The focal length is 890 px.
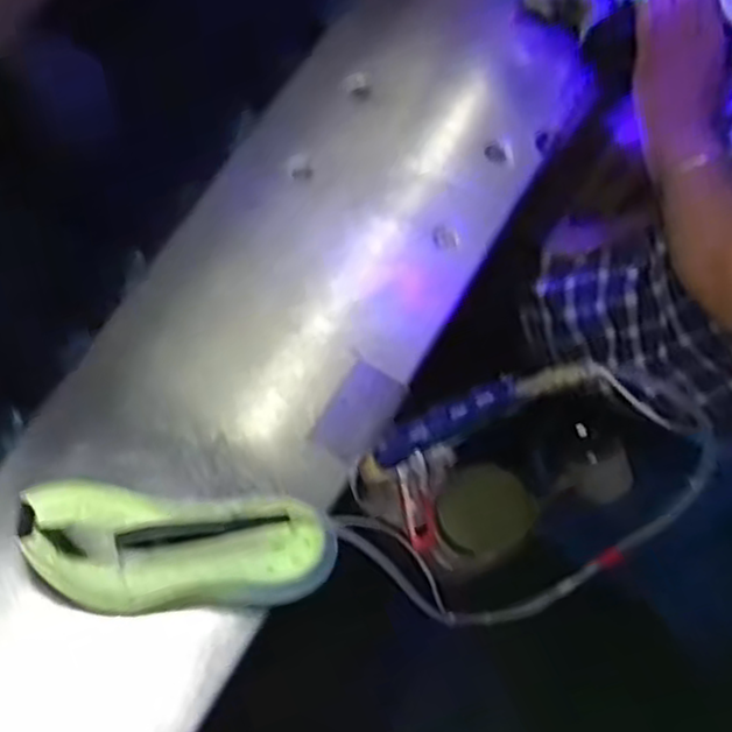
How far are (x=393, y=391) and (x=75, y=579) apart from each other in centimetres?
29.9

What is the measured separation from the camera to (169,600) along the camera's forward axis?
61.0 cm

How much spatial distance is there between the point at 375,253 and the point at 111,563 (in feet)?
1.203

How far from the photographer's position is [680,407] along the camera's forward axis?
3.196 ft

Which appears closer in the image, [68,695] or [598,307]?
[68,695]

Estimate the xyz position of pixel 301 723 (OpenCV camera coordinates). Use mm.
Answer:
(-80, 468, 1111)

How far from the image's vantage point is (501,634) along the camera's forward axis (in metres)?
1.068

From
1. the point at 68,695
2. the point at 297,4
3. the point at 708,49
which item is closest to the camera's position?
the point at 68,695

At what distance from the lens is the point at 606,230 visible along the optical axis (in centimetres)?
102.3

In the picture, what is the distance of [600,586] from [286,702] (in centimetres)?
41.0

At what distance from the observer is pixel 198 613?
2.045 feet

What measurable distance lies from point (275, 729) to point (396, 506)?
52.9 cm

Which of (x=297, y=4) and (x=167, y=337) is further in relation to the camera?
(x=297, y=4)

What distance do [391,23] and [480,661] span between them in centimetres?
70.1

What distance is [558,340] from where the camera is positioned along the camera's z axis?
105.1cm

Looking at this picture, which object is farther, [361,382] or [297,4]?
[297,4]

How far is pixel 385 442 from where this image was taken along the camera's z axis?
26.57 inches

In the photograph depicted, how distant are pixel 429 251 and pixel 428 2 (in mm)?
304

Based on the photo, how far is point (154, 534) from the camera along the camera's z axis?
0.605m

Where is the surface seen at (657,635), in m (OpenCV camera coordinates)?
(0.343, 0.330, 1.115)

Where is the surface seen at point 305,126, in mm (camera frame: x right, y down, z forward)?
(-62, -208, 866)

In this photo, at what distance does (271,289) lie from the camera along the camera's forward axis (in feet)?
2.559

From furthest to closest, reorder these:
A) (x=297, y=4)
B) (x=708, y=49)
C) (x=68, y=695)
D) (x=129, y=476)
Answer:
(x=297, y=4) → (x=708, y=49) → (x=129, y=476) → (x=68, y=695)
